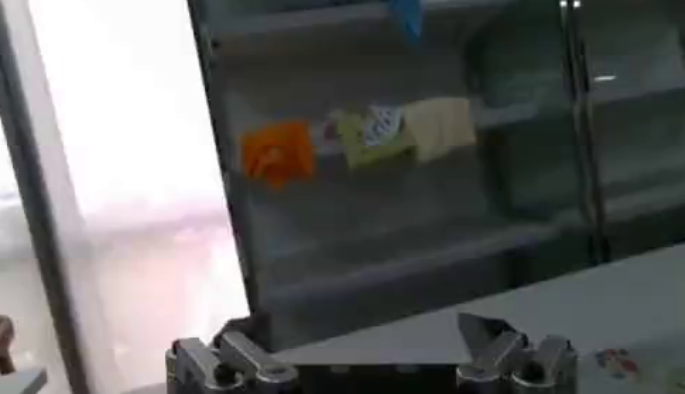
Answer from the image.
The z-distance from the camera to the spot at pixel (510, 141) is 1.55 metres.
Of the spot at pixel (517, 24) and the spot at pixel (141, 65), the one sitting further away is the spot at pixel (141, 65).
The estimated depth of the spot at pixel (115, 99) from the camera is 1.65 metres.
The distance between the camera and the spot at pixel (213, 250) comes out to 1.73 metres.
